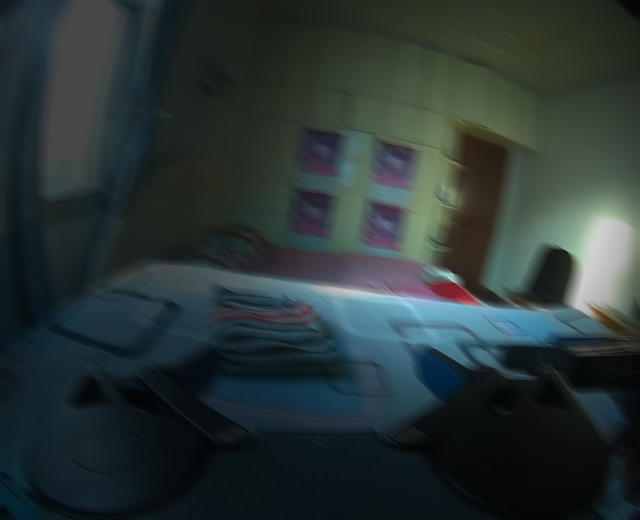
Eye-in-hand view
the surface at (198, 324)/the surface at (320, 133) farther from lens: The surface at (320, 133).
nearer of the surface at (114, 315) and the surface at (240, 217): The surface at (114, 315).
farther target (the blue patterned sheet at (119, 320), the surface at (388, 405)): The blue patterned sheet at (119, 320).
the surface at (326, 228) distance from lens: 3.16m.
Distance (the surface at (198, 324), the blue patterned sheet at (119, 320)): 0.18m.
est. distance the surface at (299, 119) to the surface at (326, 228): 1.19m.
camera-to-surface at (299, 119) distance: 2.76m.
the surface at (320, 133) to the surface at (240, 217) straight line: 1.21m.
